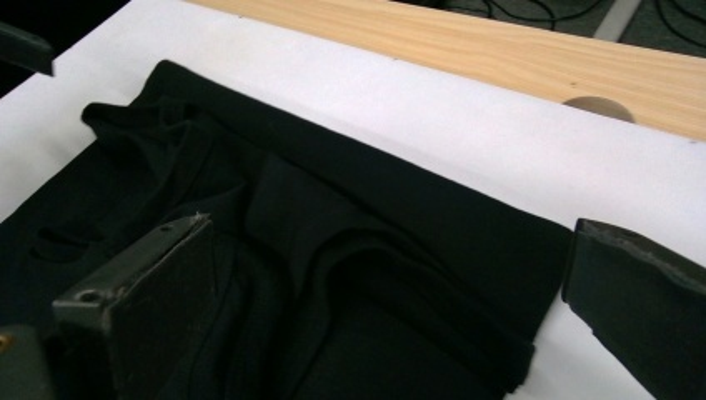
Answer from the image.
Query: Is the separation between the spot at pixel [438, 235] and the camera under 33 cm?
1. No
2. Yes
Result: 2. Yes
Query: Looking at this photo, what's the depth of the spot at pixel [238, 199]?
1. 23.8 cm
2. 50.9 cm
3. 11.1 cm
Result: 1. 23.8 cm
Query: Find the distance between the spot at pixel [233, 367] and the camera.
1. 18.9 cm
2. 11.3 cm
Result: 1. 18.9 cm
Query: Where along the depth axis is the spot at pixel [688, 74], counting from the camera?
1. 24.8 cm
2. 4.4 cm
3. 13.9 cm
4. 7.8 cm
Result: 1. 24.8 cm
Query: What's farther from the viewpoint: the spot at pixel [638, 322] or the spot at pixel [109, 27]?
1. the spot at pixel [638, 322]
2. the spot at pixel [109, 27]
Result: 2. the spot at pixel [109, 27]
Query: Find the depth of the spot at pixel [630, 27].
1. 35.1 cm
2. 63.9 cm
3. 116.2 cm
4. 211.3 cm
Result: 3. 116.2 cm
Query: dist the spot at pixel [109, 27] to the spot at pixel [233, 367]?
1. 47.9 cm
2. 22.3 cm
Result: 1. 47.9 cm
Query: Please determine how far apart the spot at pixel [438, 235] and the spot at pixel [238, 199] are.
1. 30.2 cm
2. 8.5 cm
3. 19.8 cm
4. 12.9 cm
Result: 4. 12.9 cm
